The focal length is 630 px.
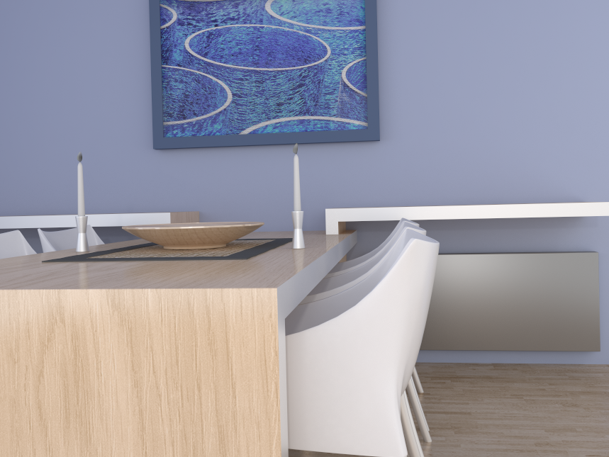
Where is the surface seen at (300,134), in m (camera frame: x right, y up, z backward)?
(-0.02, 0.51, -3.36)

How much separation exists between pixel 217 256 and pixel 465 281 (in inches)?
71.5

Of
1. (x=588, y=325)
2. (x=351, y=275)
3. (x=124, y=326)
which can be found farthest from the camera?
(x=588, y=325)

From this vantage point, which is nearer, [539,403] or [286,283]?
[286,283]

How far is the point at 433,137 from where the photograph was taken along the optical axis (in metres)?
3.33

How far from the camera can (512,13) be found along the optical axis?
325cm

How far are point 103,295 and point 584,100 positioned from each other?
9.38ft

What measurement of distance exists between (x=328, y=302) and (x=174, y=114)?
6.92 feet

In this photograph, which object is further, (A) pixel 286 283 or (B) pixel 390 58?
(B) pixel 390 58

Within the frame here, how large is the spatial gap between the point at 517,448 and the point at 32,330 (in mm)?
1712

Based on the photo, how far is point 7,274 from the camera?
57.2 inches

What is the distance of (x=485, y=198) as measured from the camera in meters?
3.31

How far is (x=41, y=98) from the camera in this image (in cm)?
364

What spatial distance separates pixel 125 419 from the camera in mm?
1151

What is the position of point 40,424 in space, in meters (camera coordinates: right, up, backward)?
(-0.49, -0.36, -1.18)

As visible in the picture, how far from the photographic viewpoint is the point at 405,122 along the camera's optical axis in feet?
11.0

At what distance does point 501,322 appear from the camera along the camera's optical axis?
3248 mm

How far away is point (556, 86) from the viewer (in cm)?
324

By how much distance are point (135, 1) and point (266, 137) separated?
1109 mm

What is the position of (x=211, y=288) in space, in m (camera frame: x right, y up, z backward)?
(-0.17, -0.11, -1.12)

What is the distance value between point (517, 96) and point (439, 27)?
55cm

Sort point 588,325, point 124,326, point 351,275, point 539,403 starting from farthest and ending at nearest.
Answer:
1. point 588,325
2. point 539,403
3. point 351,275
4. point 124,326

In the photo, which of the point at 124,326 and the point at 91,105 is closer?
the point at 124,326
